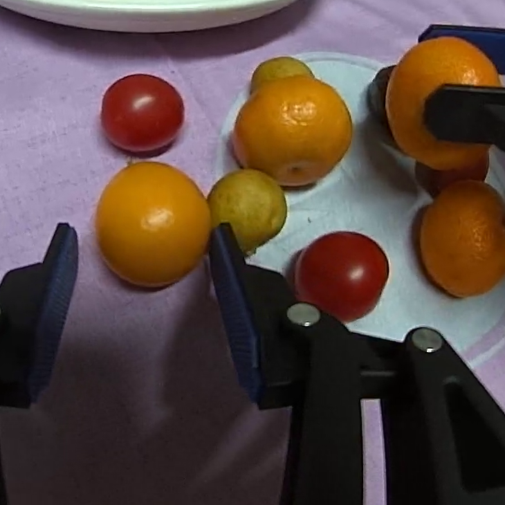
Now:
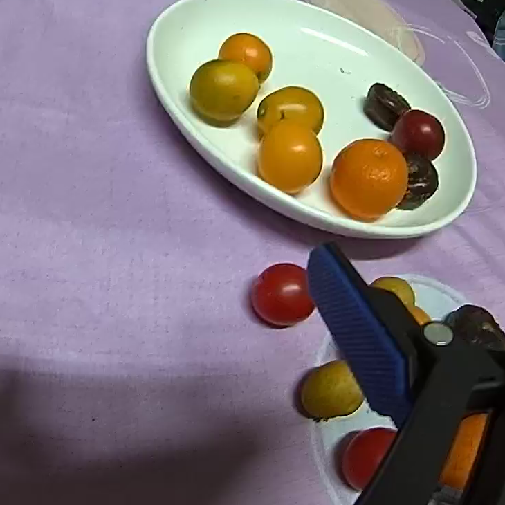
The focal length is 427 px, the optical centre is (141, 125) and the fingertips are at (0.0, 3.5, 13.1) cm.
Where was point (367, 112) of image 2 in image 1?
out of view
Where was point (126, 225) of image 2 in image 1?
out of view
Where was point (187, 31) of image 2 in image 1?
out of view
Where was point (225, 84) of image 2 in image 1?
out of view
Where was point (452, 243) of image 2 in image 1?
[345, 13]
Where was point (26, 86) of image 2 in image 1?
out of view
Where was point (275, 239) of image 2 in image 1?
[118, 62]
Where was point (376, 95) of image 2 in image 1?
out of view
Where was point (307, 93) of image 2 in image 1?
out of view
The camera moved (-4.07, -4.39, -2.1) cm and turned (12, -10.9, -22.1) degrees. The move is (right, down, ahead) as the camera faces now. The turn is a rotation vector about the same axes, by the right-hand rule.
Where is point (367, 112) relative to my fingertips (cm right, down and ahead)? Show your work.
Same point in image 1: out of view, so can't triangulate
Depth ~ 29.7 cm
Right of the camera ~ 17.5 cm
Down from the camera ~ -1.0 cm
From the fingertips = (right, down, depth) - fingertips = (17.5, -1.0, 29.7) - (0.0, 3.5, 13.1) = (17.5, -4.5, 16.6) cm
Between the fingers? no
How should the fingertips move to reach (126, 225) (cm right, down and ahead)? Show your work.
Same point in image 1: out of view, so can't triangulate
Depth ~ 20.0 cm
Right of the camera = (x - centre x) * depth / focal length = (126 - 141) * 20.0 / 427 = -0.7 cm
Down from the camera = (y - centre y) * depth / focal length = (225 - 125) * 20.0 / 427 = 4.7 cm
From the fingertips = (right, down, depth) - fingertips = (-0.7, 4.7, 20.0) - (0.0, 3.5, 13.1) = (-0.7, 1.2, 6.9) cm
Between the fingers? no
